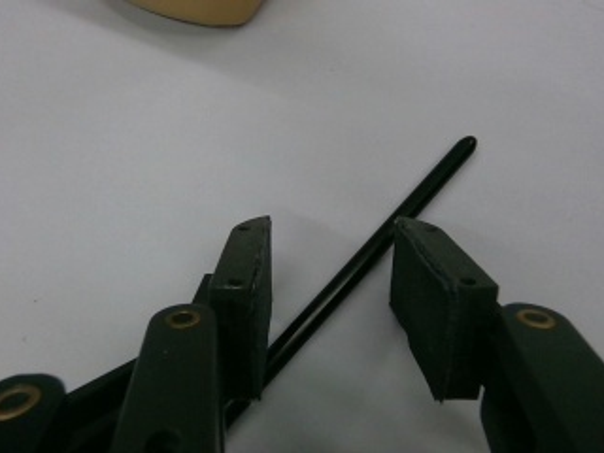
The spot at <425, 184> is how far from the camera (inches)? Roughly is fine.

I'd estimate 5 inches.

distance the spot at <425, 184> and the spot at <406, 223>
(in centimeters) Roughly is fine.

It's about 4 centimeters.

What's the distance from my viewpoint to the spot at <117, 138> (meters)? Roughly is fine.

Close to 0.13 meters.

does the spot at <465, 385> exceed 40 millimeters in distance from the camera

yes

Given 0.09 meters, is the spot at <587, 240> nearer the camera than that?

no

